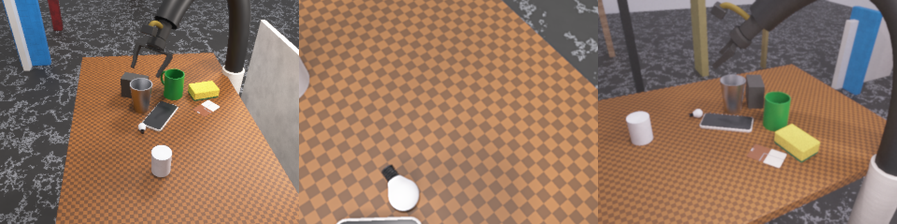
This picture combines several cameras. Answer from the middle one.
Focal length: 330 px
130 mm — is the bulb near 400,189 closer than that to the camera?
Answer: No
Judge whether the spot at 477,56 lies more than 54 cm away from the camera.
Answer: No
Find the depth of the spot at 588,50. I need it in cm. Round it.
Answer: The depth is 115 cm.
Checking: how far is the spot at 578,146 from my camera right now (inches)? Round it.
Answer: About 12 in.
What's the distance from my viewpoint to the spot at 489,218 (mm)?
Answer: Roughly 283 mm from the viewpoint.
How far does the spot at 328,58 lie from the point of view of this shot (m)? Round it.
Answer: About 0.34 m from the camera.
